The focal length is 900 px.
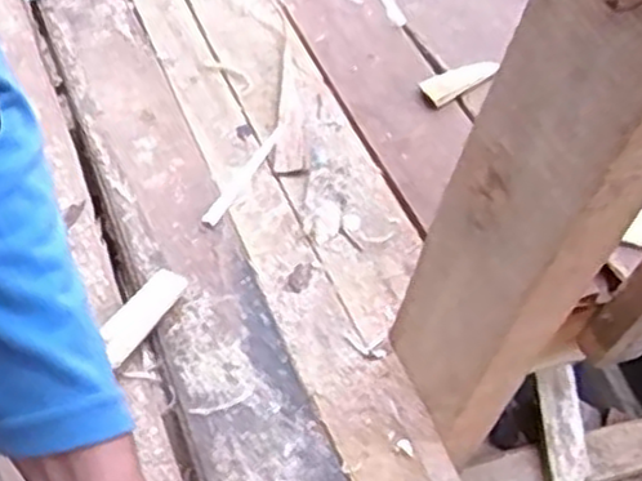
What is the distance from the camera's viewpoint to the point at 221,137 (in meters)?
0.777

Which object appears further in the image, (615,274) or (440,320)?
(615,274)

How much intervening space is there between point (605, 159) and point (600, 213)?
0.036 metres

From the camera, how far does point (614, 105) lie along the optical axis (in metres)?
0.401

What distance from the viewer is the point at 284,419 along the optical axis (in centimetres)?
59.8

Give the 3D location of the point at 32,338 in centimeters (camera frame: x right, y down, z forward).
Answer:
(-11.4, 3.9, 34.8)

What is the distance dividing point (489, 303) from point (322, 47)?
0.438 m

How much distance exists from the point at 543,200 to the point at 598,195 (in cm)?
3.5

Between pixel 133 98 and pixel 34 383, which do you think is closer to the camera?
pixel 34 383

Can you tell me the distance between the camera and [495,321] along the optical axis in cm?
52.3

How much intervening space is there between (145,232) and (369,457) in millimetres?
238

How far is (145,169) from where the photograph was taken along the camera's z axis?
28.69 inches

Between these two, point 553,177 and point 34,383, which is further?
point 553,177

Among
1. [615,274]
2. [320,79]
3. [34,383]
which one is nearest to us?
[34,383]

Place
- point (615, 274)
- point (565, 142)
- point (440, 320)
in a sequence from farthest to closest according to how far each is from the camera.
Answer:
point (615, 274), point (440, 320), point (565, 142)

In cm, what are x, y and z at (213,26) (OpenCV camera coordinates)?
(-10.7, -21.2, 87.9)

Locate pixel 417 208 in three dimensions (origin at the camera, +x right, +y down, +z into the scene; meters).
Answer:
(0.079, -0.027, 0.755)

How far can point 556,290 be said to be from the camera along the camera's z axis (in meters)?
0.502

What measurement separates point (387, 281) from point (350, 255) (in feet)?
0.121

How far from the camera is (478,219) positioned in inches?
20.30

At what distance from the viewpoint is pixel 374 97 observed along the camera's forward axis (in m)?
0.841

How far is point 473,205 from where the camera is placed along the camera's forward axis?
1.706 ft

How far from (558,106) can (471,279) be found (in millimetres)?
135
